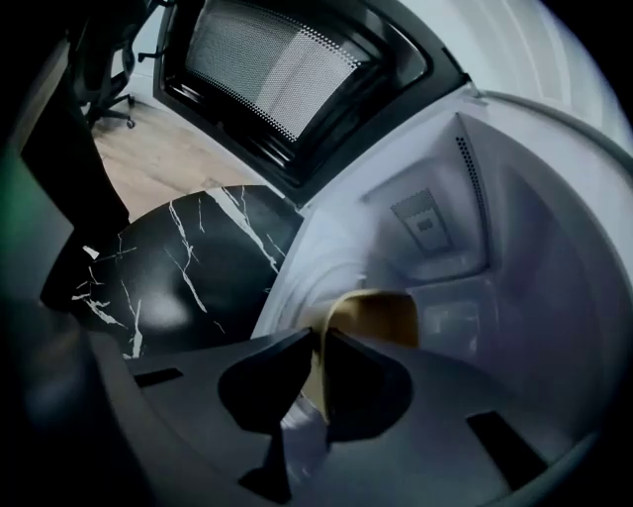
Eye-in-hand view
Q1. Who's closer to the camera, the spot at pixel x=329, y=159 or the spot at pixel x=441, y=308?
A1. the spot at pixel x=329, y=159

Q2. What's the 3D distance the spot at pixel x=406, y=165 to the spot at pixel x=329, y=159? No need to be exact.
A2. approximately 79 mm

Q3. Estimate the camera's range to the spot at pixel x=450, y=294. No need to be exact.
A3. approximately 217 mm

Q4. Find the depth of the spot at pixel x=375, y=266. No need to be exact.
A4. approximately 229 mm

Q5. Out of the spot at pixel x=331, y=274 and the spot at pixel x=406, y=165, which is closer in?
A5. the spot at pixel x=406, y=165

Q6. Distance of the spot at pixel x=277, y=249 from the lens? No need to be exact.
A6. approximately 199 mm

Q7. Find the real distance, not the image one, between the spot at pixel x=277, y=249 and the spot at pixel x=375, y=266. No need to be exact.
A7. approximately 153 mm

